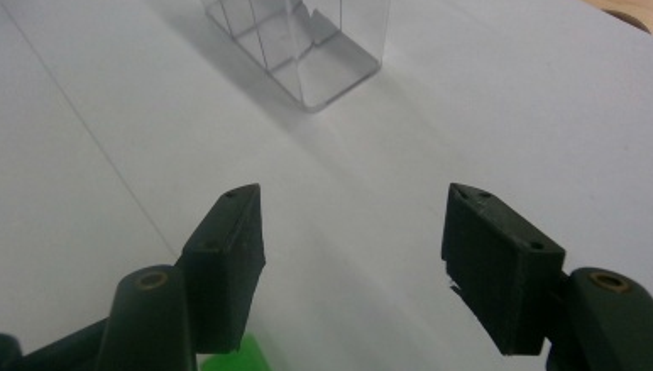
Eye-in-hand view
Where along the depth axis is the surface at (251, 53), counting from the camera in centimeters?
23.4 centimetres

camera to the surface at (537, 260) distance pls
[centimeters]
6.8 centimetres

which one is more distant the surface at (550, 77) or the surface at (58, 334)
the surface at (550, 77)

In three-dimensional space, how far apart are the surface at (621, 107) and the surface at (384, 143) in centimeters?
13.9 centimetres

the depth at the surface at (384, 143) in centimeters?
20.5 centimetres

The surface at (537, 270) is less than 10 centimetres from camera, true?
yes

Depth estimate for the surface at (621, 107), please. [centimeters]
21.2 centimetres

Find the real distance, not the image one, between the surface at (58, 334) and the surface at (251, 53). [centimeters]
18.3 centimetres

